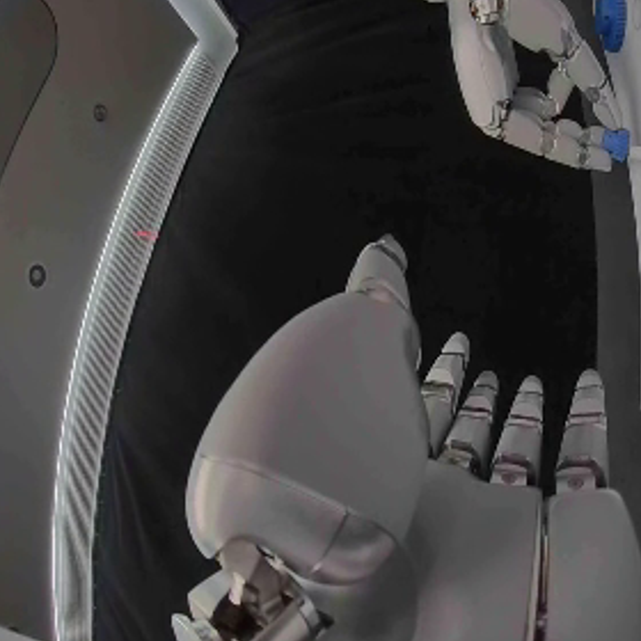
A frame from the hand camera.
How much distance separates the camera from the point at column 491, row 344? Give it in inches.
20.2 in

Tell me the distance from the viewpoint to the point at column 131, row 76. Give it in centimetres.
112.5 cm

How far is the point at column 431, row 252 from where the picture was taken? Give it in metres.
0.613 m

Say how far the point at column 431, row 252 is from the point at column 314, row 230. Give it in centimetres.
31.9 cm

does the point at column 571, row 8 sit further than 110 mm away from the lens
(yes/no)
yes

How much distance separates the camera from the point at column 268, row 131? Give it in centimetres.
101.8 cm

